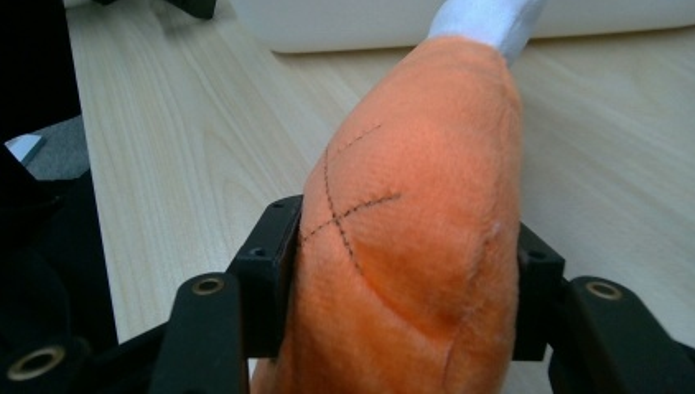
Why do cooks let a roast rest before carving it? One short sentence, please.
Resting helps the meat keep more of its juices when it's cut.
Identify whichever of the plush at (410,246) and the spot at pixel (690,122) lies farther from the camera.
spot at pixel (690,122)
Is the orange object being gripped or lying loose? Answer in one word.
Gripped
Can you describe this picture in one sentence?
Black gripper jaws hold a soft orange fabric object with dark stitched lines and a white end, above a pale wood-grain surface.
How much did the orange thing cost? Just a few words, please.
Can't tell from the photo.
